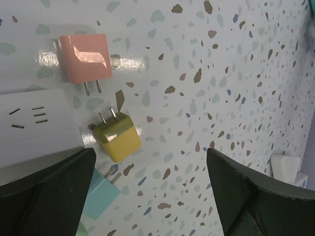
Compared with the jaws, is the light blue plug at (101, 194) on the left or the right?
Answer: Left.
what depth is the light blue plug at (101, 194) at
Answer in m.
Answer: 0.217m.
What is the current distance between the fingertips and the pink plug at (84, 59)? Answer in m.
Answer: 0.105m.
